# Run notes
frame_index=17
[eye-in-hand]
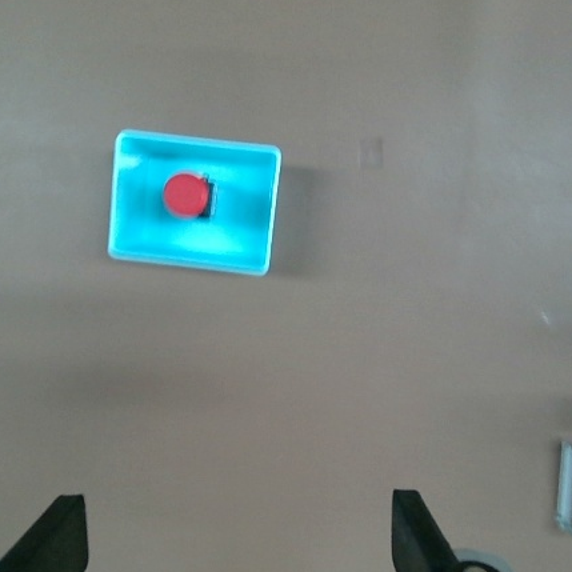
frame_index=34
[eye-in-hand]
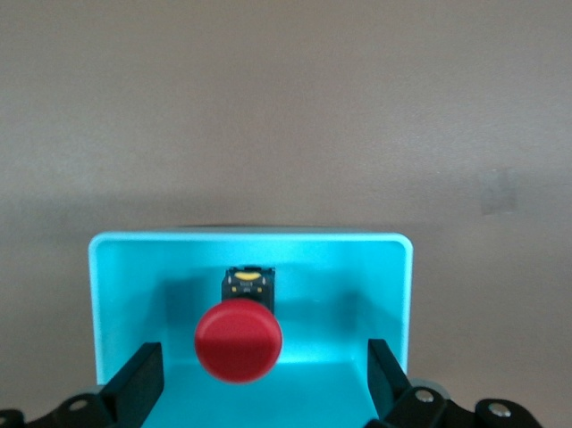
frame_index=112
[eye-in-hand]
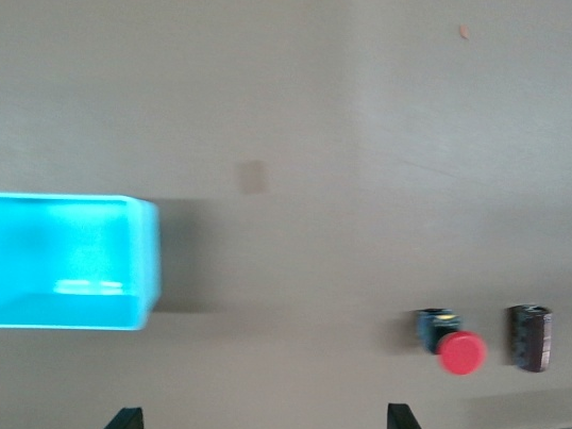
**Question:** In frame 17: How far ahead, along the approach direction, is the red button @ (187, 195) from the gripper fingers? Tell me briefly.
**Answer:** Around 283 mm forward.

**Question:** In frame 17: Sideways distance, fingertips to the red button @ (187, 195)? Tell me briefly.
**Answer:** Roughly 64 mm to the left.

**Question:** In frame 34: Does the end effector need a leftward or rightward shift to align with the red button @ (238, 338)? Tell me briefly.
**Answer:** The answer is left.

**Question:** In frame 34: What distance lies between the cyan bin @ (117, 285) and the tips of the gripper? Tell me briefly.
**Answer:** Distance is 78 mm.

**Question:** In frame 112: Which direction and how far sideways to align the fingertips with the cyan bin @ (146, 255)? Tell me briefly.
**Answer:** 117 mm to the left, approximately.

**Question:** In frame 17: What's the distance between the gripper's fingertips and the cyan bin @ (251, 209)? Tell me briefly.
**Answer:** I'd put it at 386 mm.

